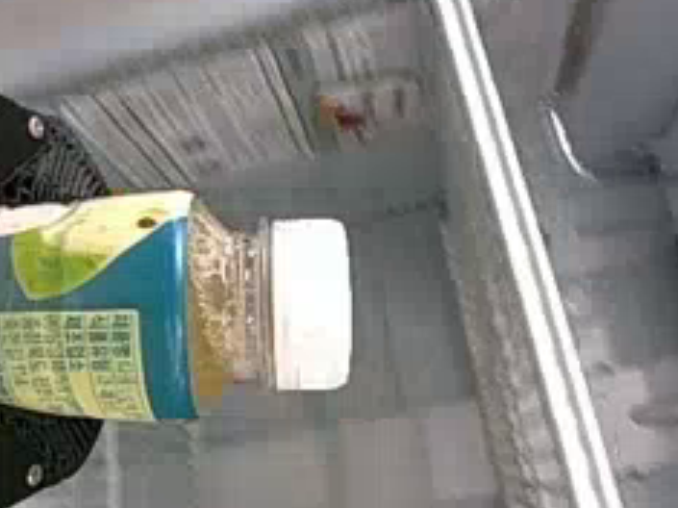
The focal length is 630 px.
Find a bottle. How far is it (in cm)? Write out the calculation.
Location: (96, 310)
Edge pixels: (70, 206), (70, 414)
Size in pixels = 414 - 206 = 208 px
Real size ≈ 4.5 cm
Distance from the camera = focal length × real size / size in pixels = 630 × 4.5 / 208 = 13.6 cm
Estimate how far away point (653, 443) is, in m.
0.52
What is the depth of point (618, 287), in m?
0.57
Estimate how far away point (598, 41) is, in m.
0.42
